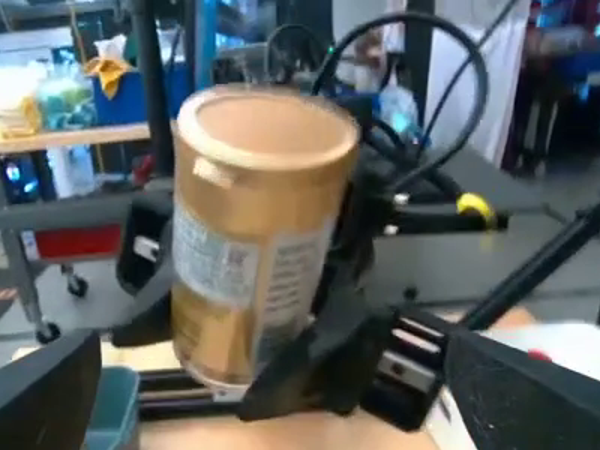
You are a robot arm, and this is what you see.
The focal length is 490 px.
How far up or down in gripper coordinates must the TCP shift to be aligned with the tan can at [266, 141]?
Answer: 4.3 cm up
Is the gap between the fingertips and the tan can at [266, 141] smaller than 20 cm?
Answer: yes
